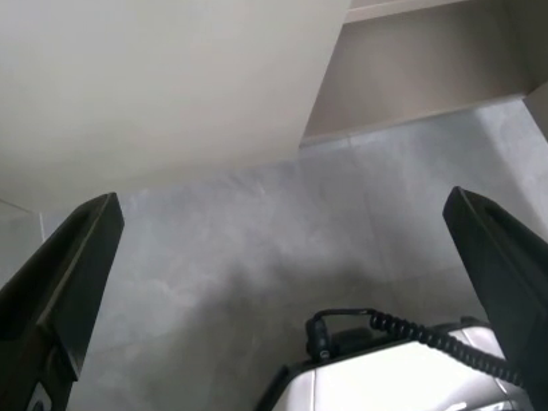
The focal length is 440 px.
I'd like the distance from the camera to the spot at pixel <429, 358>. Approximately 473 millimetres
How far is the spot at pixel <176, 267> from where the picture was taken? Approximately 707 millimetres
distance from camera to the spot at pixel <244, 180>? Approximately 746 millimetres
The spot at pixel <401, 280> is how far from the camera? Approximately 735 millimetres
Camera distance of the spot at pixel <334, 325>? Approximately 695 millimetres
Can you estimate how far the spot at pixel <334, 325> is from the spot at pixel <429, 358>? Approximately 235 millimetres
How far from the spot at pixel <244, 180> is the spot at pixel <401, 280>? Approximately 312 millimetres
